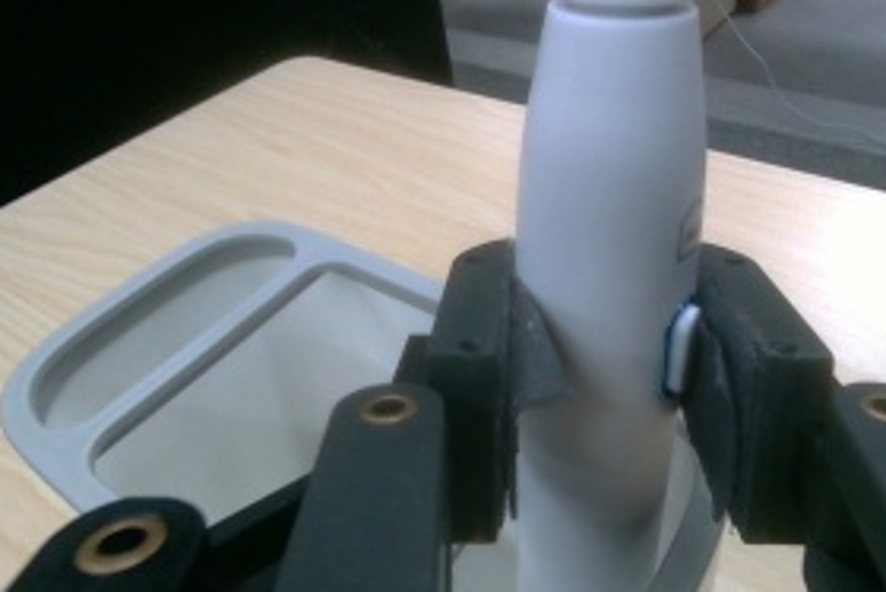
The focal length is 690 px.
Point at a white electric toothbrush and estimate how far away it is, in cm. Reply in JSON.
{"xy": [615, 118], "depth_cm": 8.0}
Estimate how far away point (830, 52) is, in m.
1.690
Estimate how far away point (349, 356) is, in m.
0.198
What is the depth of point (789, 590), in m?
0.204
